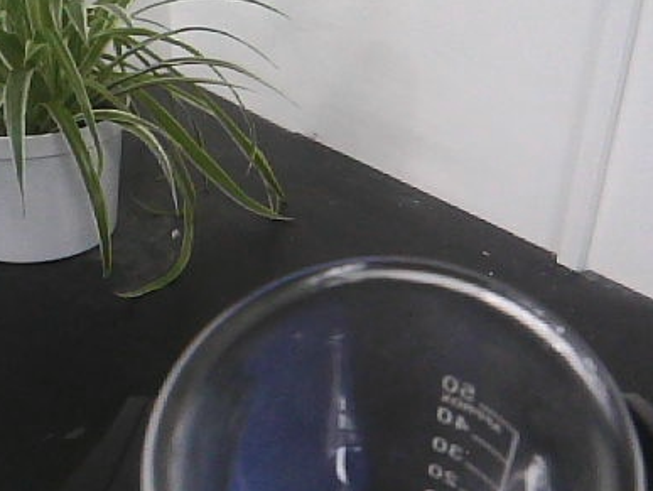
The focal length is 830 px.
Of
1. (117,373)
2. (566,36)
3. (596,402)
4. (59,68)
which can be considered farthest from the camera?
(566,36)

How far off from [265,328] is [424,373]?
2.2 centimetres

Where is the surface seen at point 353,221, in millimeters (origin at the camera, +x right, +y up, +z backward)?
(30, 26, -902)

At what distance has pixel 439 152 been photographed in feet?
3.101

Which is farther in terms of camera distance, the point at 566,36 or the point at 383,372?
the point at 566,36

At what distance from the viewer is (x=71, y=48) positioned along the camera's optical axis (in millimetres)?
730

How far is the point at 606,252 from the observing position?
808mm

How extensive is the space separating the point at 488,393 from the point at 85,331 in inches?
24.96

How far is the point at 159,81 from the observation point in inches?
30.35

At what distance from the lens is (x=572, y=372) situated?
4.11 inches

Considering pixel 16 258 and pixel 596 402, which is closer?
pixel 596 402

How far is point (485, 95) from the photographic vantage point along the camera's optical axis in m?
0.870

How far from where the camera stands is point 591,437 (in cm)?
10.1

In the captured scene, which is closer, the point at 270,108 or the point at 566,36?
the point at 566,36

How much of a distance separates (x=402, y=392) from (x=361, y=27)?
91.0cm

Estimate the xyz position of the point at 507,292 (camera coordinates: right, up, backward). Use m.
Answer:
(0.025, -0.007, -0.114)

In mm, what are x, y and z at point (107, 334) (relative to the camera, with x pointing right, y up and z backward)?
(-178, -73, -701)

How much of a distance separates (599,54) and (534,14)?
8.5cm

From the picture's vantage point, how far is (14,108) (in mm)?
635

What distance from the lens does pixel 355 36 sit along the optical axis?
994 mm

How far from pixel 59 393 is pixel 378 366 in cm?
56.6

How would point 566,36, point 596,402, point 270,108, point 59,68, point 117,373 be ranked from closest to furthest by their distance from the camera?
point 596,402 → point 117,373 → point 59,68 → point 566,36 → point 270,108

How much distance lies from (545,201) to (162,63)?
401 millimetres
